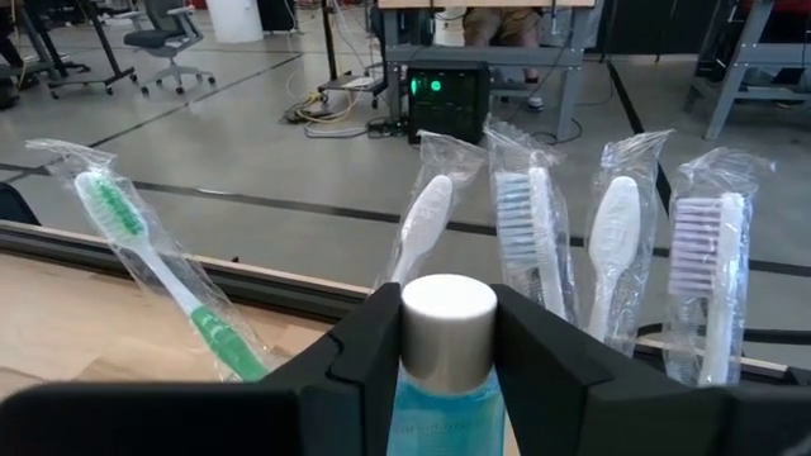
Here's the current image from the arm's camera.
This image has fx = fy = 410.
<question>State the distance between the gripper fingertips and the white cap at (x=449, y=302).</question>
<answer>around 1.7 centimetres</answer>
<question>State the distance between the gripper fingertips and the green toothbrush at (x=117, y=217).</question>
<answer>around 13.3 centimetres</answer>
